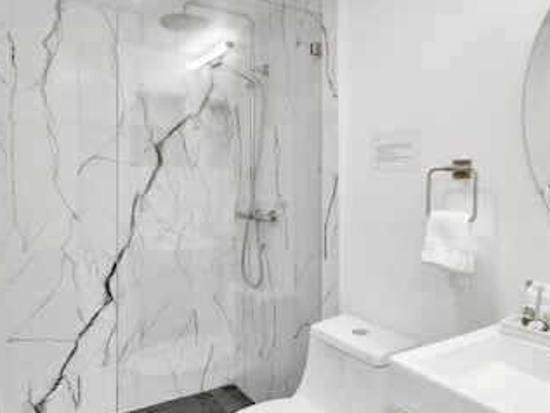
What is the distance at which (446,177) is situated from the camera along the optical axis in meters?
1.63

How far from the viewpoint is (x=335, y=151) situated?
2.11 m

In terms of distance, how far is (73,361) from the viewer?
2417 millimetres

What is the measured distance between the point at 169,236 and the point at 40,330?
35.0 inches

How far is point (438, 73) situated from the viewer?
5.36 feet

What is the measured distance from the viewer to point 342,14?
2.02m

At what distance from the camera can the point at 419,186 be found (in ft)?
5.66

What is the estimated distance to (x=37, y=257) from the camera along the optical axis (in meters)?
2.29

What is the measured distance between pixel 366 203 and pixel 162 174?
3.11 feet

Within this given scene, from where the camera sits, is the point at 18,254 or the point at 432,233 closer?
the point at 432,233

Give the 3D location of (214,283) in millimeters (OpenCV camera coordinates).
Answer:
(-305, 371, 2212)

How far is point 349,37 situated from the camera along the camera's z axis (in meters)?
2.01

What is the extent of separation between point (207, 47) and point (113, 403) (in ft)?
6.52

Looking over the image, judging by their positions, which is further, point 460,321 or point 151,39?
point 151,39

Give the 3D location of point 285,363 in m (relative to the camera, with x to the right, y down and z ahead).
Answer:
(0.04, 0.77, 2.27)

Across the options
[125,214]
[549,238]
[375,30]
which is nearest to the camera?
[549,238]

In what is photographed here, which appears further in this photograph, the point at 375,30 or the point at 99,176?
the point at 99,176

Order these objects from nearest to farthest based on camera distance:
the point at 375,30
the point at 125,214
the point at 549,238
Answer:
the point at 549,238 < the point at 375,30 < the point at 125,214

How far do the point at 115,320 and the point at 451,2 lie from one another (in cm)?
222

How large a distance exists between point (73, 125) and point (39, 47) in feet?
1.44

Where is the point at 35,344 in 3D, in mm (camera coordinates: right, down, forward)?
(-1248, 707, 2311)

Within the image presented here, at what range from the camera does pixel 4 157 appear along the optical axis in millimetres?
2188

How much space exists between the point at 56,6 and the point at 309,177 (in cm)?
163
